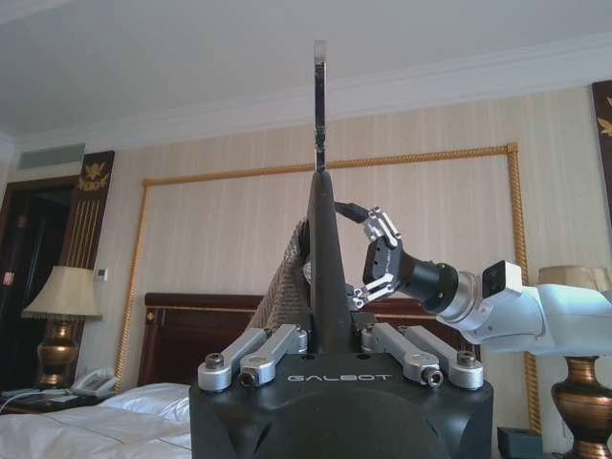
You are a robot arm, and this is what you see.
> The surface at (236,172) or the surface at (56,245), which one's closer?
The surface at (236,172).
> Guess how far the surface at (173,282) is from the lens. Use m.
The depth is 2.43 m.
> Which one is deeper in the image, the surface at (460,163) or the surface at (127,239)?
The surface at (127,239), it's more distant.
> Less than 1.1 m from the camera: is that where the surface at (49,298) is?
no
> Distance of the surface at (371,192) relative to the surface at (56,245), in m?
I'd say 3.06 m.
> depth from camera for the surface at (371,192)
Use m.
About 2.13 m from the camera.
